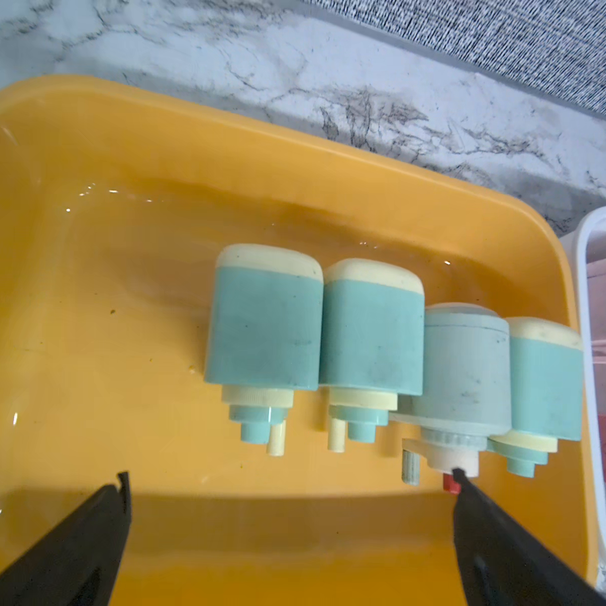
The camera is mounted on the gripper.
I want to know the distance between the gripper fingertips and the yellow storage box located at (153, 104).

17.6 cm

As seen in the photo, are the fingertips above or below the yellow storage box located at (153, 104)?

below

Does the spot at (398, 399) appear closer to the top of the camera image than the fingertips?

yes

